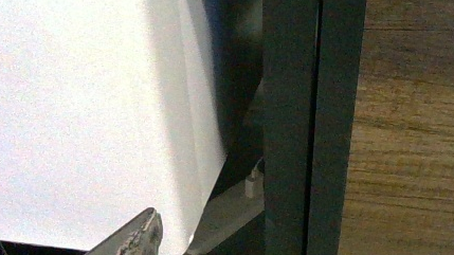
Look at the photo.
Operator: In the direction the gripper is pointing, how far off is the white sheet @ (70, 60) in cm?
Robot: 15.5
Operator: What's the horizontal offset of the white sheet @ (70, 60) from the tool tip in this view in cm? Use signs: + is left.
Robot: 13.6
